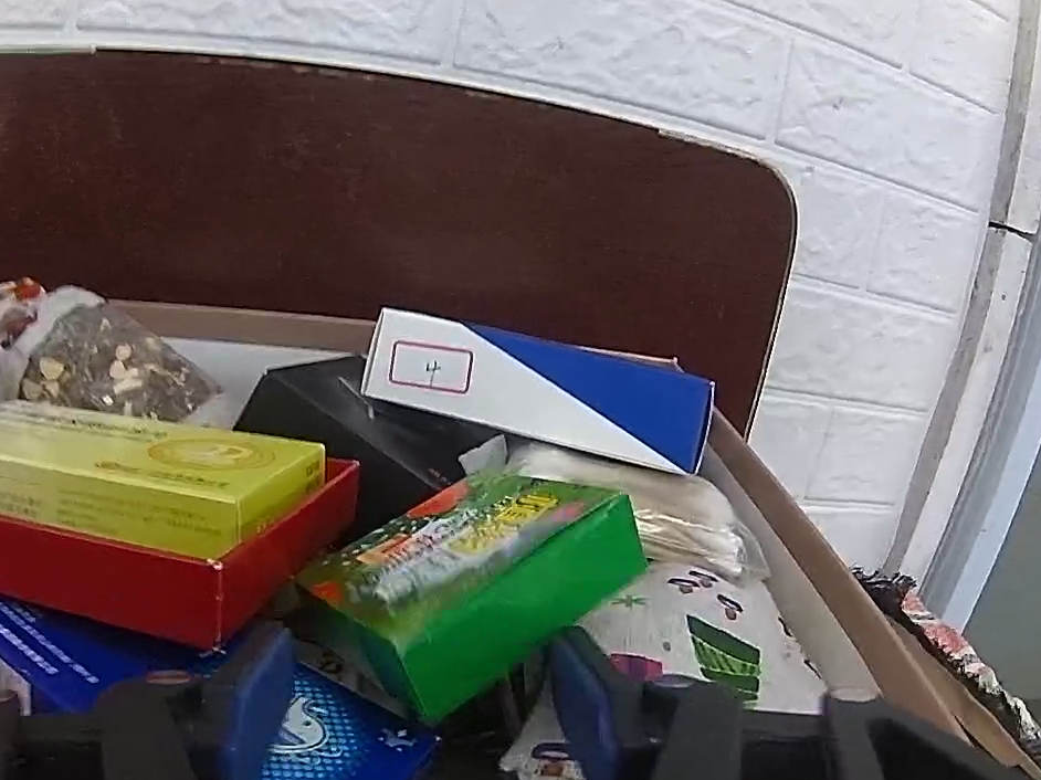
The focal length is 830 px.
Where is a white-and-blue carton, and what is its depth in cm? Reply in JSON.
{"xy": [536, 390], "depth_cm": 26.2}
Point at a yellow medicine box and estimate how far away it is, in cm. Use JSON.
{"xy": [105, 473], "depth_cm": 18.7}
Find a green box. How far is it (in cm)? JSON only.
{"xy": [481, 578], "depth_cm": 14.9}
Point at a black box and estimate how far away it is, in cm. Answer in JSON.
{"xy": [315, 412], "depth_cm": 25.4}
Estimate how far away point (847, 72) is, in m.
0.410
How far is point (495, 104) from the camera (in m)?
0.353
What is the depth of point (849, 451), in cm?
51.2
